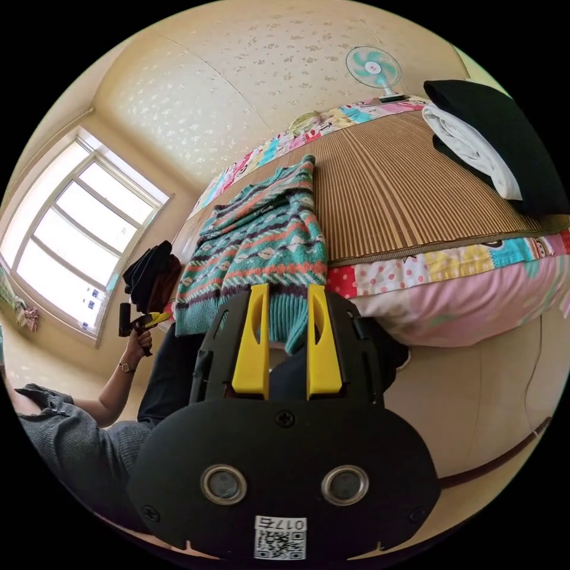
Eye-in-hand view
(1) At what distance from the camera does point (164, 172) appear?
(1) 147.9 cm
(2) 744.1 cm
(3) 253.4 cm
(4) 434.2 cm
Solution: (1)
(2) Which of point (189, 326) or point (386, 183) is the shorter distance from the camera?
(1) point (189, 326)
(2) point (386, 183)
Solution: (2)
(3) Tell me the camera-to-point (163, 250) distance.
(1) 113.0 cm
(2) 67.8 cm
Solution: (2)
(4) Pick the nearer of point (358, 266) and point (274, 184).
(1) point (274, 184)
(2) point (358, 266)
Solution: (2)
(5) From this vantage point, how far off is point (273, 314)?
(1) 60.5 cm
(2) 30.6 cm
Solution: (2)
